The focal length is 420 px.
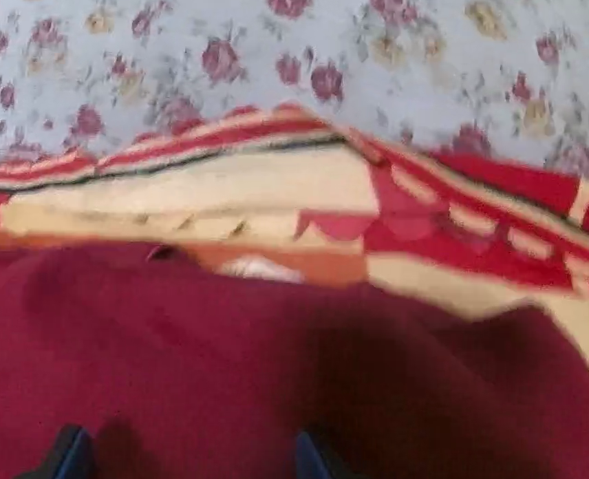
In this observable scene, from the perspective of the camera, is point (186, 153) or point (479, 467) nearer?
point (479, 467)

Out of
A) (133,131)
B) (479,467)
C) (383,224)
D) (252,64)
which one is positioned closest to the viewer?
(479,467)

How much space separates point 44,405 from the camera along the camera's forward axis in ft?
0.354

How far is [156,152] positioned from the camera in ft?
0.875

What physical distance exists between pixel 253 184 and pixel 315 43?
9.6cm

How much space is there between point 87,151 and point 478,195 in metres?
0.264

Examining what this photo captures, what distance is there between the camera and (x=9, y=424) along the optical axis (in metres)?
0.101

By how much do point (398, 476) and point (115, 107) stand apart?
0.278m

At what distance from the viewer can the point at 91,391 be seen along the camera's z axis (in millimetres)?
113

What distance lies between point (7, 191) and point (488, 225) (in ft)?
1.121

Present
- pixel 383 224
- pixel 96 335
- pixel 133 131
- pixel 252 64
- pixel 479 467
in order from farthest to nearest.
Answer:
pixel 133 131, pixel 252 64, pixel 383 224, pixel 96 335, pixel 479 467

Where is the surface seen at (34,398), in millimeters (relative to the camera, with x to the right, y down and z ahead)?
(-83, 50, 109)

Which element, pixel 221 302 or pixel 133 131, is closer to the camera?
pixel 221 302

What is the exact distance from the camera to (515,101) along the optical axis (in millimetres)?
218

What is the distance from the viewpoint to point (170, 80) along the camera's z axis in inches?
10.15

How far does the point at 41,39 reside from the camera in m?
0.271

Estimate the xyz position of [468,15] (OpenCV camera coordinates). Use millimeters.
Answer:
(110, -136, 212)

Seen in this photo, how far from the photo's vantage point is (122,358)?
4.82 inches

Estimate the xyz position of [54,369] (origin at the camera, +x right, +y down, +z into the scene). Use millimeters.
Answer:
(-78, 41, 118)

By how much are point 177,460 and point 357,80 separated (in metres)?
0.218

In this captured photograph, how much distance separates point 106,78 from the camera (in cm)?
26.5

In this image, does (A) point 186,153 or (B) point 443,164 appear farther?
(A) point 186,153

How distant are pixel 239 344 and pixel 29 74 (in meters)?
0.298
